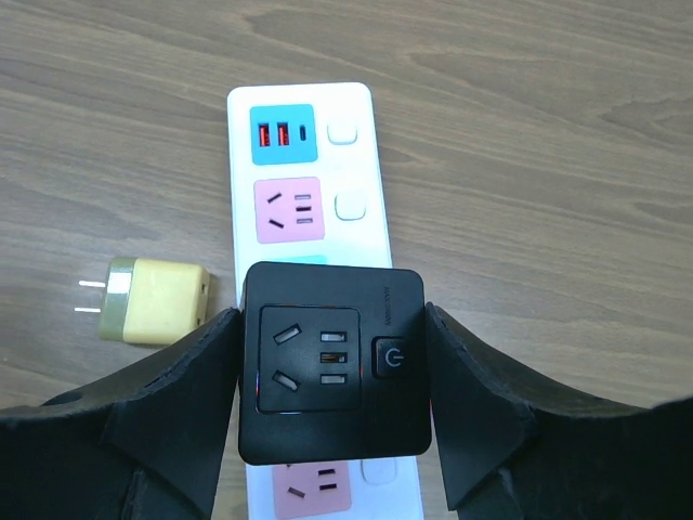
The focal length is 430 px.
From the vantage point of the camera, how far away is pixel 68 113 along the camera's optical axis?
0.806ft

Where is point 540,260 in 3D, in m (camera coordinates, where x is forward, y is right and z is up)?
(0.256, 0.116, 0.001)

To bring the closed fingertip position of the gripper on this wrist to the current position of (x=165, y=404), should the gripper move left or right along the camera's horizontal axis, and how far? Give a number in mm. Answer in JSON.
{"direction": "left", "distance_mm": 31}

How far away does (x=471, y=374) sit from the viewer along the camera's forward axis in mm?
90

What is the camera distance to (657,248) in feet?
0.874

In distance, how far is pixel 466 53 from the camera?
0.925ft

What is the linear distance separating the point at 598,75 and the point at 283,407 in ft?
0.998

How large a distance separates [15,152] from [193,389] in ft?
0.736

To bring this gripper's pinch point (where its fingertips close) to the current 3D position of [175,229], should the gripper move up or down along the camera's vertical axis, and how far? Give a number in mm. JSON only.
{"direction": "up", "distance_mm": 38}

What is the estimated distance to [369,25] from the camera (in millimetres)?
279

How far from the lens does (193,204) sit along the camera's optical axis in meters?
0.242

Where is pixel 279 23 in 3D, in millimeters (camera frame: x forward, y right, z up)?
(272, -44, 153)

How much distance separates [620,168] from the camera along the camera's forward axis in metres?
0.276

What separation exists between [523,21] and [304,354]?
11.33 inches

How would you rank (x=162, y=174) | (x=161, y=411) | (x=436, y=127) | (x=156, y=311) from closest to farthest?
(x=161, y=411)
(x=156, y=311)
(x=162, y=174)
(x=436, y=127)

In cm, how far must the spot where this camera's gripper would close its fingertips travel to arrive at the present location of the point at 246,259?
7.3

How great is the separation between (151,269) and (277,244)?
63mm

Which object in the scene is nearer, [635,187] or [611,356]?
[611,356]

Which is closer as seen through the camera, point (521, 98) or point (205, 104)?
point (205, 104)

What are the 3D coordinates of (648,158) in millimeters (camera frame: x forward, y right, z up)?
(279, 198, 69)

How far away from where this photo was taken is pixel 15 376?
0.214 m

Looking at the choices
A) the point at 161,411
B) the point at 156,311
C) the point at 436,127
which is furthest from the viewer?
the point at 436,127

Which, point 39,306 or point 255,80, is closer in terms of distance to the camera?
point 39,306

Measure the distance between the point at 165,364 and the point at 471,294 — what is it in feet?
0.622

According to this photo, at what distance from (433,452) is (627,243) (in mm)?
176

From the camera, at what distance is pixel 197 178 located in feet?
0.805

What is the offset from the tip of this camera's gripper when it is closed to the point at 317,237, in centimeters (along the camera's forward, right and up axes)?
(6.1, -1.0, 3.1)
